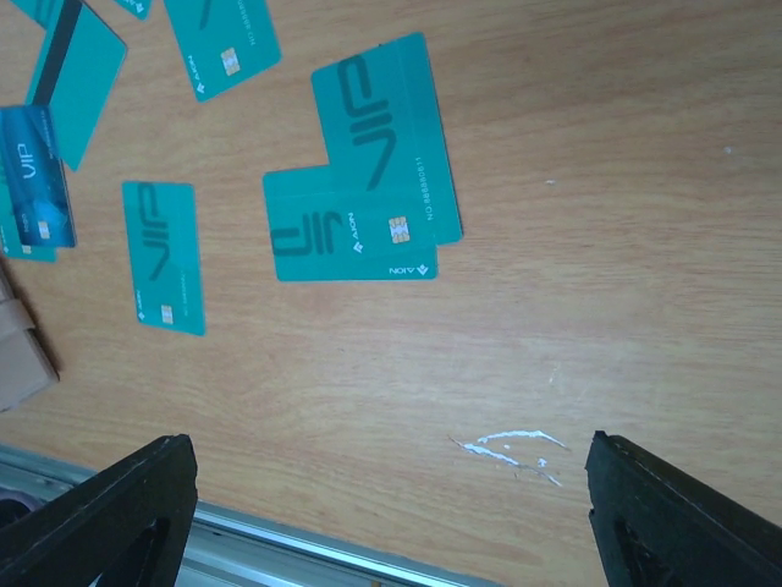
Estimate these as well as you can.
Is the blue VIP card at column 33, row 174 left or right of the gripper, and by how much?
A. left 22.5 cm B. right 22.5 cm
A
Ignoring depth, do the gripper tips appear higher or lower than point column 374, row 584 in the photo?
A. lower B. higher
B
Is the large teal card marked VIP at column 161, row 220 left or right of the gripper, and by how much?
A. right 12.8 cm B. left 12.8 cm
B
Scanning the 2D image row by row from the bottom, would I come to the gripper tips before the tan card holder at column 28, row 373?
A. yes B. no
A
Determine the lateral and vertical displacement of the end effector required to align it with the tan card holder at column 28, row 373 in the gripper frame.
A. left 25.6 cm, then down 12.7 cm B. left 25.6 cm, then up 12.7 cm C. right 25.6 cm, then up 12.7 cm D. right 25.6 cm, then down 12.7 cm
A
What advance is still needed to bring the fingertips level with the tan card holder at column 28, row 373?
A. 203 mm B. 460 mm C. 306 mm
A
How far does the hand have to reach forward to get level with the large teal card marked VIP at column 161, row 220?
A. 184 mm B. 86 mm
A
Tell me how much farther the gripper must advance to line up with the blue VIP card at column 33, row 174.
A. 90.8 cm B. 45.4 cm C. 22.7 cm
C
